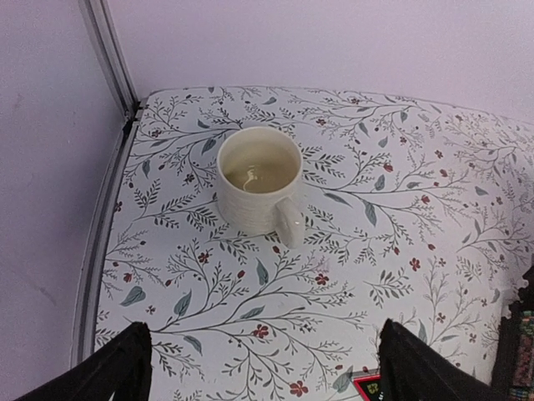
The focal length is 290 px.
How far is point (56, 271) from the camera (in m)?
0.286
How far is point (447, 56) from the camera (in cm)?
39.7
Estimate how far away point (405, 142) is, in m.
0.426
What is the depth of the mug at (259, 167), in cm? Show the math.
Real size ≈ 12.1 cm
Endpoints: (258, 127), (261, 234)
Apparent size = sqrt((261 - 258)^2 + (234 - 127)^2) = 107 px
Distance from the camera = focal length * real size / apparent size = 290 * 12.1 / 107 = 32.8 cm
